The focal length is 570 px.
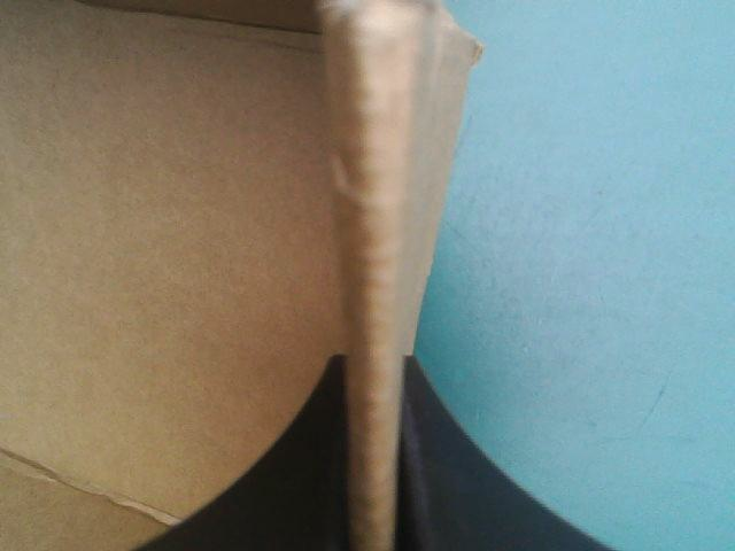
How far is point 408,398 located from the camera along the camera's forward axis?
9.8 centimetres

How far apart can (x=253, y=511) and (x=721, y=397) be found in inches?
11.08

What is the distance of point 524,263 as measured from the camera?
0.962 feet

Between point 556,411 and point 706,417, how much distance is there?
0.229 feet

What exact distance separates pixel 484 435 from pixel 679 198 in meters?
0.156

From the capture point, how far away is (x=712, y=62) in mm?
299

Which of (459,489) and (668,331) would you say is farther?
(668,331)

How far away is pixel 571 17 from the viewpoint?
0.310 meters

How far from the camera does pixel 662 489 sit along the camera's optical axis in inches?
10.76

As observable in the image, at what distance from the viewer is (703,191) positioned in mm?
289

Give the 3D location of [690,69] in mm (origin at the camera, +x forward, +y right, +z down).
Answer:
(300, 170, -94)

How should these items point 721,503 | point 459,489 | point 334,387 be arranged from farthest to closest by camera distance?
point 721,503
point 334,387
point 459,489

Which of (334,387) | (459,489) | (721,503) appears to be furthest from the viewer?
(721,503)

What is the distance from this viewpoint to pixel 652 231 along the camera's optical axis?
289 millimetres

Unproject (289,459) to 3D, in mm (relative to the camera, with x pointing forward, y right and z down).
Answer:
(80, -11, 30)

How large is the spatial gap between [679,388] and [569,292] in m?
0.068

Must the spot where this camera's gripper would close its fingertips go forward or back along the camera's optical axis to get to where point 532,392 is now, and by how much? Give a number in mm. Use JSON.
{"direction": "forward", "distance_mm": 162}

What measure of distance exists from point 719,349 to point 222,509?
11.12 inches

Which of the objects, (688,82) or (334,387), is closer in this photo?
(334,387)

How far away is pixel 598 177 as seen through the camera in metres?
0.296

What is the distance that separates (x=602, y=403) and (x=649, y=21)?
202 millimetres

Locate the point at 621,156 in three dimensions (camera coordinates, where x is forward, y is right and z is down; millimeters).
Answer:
(297, 133, -48)

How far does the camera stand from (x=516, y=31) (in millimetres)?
313

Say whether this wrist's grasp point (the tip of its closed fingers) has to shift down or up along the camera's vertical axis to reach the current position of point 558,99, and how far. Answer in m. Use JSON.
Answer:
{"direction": "up", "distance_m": 0.112}

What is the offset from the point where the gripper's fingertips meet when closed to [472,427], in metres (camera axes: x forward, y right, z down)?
(0.165, 0.052, 0.058)

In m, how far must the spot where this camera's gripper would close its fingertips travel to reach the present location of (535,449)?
0.190

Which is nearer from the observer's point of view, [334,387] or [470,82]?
[334,387]
